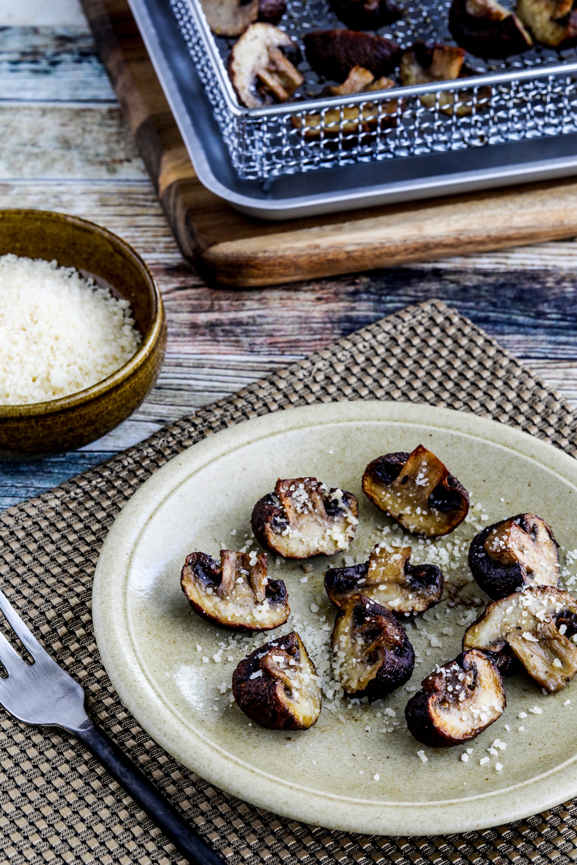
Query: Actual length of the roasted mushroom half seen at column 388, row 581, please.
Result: 41 mm
